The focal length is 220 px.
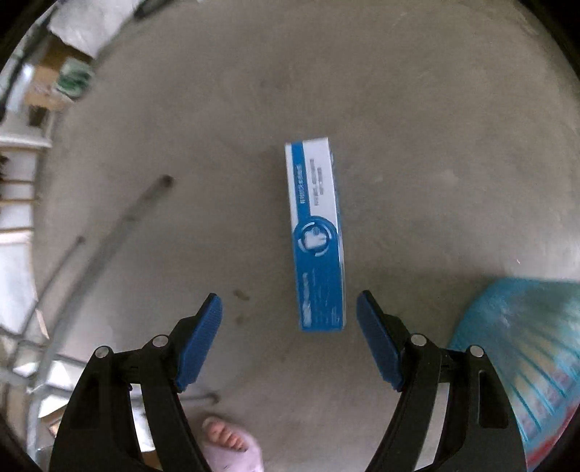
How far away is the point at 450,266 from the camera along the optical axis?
196 mm

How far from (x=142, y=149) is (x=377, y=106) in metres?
0.368

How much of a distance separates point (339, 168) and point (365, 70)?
0.143m

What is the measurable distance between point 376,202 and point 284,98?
167 mm

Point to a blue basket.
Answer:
[526, 345]

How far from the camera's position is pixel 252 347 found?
26.1 cm

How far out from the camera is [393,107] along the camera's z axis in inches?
8.01

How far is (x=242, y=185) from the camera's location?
0.835ft

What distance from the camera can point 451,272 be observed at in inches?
7.74

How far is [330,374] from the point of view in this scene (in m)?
0.236

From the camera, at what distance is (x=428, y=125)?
0.194 meters

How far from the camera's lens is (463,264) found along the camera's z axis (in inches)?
7.55

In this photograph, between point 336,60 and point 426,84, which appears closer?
point 426,84

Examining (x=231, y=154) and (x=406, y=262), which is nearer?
(x=406, y=262)

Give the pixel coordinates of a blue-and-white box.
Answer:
[317, 232]

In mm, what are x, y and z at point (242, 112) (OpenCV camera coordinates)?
(-59, -164, 251)

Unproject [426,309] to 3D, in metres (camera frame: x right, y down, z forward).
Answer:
(0.155, 0.079, 0.205)

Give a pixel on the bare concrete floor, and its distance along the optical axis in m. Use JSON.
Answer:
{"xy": [181, 145], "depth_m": 0.278}

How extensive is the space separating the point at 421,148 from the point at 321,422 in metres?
0.383
